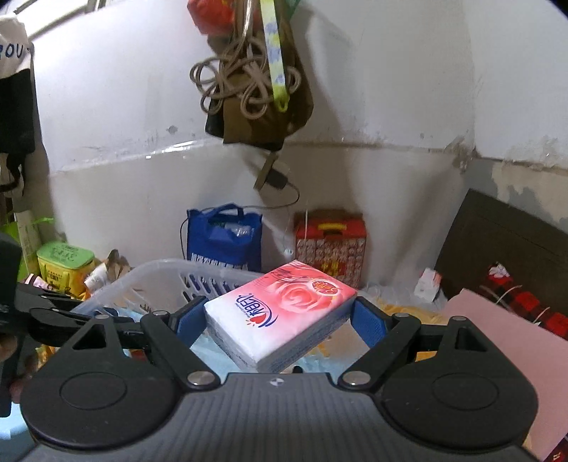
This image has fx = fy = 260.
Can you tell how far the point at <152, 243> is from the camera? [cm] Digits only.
92.2

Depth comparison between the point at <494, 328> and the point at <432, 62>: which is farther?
point at <432, 62>

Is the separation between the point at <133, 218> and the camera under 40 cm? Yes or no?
no

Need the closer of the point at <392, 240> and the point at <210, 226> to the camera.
point at <210, 226>

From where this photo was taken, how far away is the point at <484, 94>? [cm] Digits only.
71.1

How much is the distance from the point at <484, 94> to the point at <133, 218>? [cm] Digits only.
147.7

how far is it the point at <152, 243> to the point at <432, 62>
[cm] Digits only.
129.5

